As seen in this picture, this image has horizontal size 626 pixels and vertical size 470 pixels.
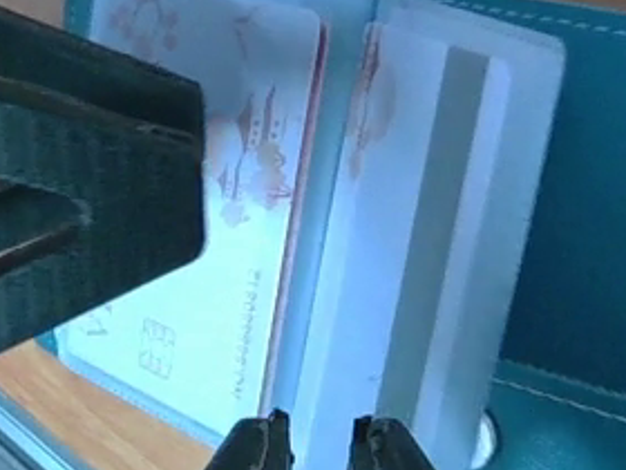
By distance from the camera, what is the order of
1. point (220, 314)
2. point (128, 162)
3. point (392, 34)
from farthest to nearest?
point (220, 314) → point (392, 34) → point (128, 162)

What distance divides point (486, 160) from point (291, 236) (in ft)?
0.176

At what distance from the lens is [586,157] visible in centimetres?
11.9

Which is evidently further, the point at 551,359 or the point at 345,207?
the point at 345,207

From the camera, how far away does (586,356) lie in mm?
122

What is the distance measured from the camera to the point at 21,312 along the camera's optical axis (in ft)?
0.357

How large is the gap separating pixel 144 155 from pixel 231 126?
56mm

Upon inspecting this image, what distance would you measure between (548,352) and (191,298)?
0.243 feet

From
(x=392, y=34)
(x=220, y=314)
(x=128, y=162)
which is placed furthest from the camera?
(x=220, y=314)

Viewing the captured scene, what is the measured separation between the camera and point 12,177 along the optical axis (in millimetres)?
103

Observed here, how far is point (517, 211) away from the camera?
0.111 m

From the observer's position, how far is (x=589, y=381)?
0.123 metres

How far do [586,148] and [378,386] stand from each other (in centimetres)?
4.5

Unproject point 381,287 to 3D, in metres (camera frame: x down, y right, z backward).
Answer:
(0.008, 0.010, -0.133)

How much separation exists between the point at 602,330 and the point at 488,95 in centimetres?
3.6

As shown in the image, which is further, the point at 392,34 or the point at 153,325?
the point at 153,325

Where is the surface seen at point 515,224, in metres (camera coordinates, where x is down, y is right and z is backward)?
(-0.001, 0.025, -0.111)

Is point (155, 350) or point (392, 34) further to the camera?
point (155, 350)

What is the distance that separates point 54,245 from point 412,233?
0.049 metres

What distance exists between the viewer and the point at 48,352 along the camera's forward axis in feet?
0.753

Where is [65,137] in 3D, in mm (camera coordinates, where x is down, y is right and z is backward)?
(-12, -29, -103)

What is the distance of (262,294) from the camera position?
6.41 inches

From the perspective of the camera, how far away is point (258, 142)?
0.159 meters
